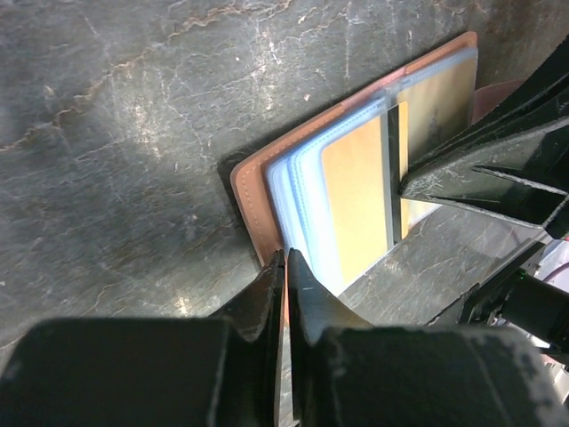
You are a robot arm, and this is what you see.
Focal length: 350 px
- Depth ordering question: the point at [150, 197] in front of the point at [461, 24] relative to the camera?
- yes
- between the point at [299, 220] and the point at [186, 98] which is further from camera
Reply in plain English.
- In this photo, of the point at [299, 220] and the point at [186, 98], the more distant one is the point at [299, 220].
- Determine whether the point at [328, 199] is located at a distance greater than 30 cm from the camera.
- no
